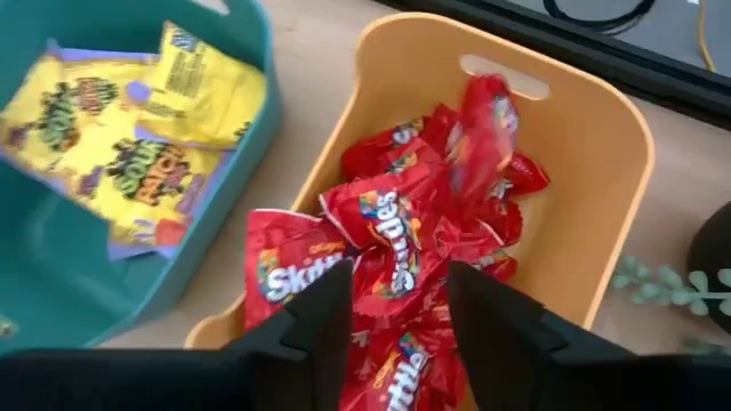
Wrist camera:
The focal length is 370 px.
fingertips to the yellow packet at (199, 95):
4.2 in to the left / 1.6 in up / 4.9 in forward
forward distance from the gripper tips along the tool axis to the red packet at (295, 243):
2.6 in
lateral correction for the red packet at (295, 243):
left
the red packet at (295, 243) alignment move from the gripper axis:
1.8 in to the left / 0.9 in down
